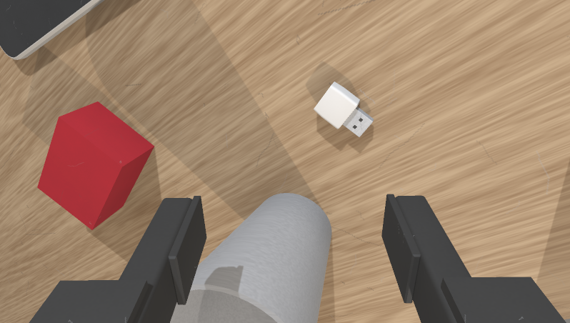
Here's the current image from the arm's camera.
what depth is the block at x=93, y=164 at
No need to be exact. 25 centimetres
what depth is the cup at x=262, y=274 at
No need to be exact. 17 centimetres
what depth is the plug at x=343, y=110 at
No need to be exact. 20 centimetres
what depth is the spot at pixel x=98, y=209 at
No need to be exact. 27 centimetres
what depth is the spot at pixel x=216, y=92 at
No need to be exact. 23 centimetres
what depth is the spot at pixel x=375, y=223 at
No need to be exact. 24 centimetres
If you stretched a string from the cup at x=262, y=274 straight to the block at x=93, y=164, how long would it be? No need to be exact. 15 centimetres
